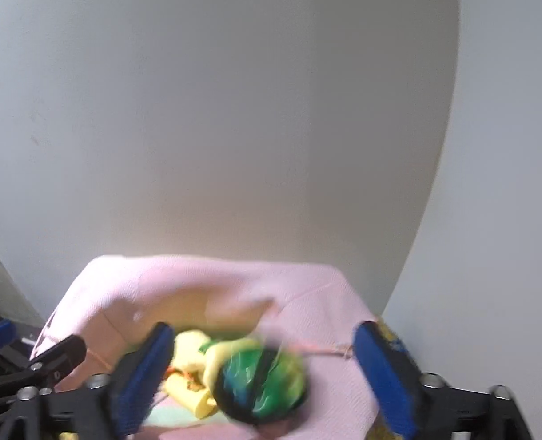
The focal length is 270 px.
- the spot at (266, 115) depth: 0.306 m
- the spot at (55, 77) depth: 0.196 m
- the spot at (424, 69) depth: 0.277 m
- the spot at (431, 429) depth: 0.047 m
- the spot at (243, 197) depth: 0.361 m
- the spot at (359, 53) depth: 0.272 m
